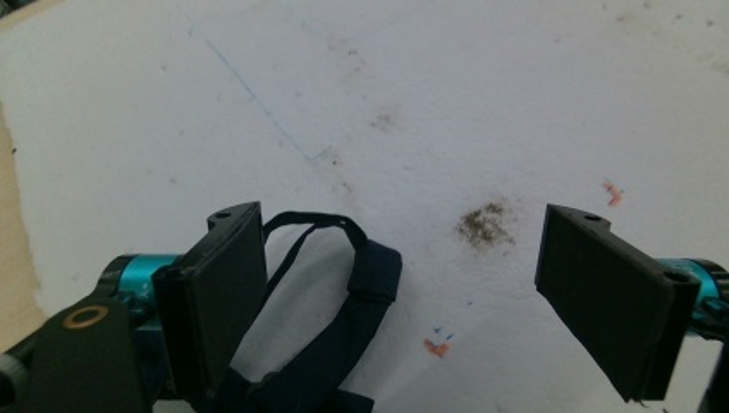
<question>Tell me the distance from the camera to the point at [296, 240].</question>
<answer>16.8 cm.</answer>
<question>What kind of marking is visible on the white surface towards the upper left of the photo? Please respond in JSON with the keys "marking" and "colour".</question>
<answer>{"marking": "thin drawn line", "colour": "blue"}</answer>
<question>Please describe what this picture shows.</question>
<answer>The picture shows two black gripper jaws above a white, marked and smudged surface, with a dark looped strap lying near the left jaw.</answer>
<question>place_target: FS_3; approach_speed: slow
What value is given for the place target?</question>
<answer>FS_3</answer>
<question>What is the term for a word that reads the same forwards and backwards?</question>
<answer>A palindrome</answer>
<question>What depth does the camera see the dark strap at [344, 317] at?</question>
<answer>14.3 cm.</answer>
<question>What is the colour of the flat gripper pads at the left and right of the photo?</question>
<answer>Black</answer>
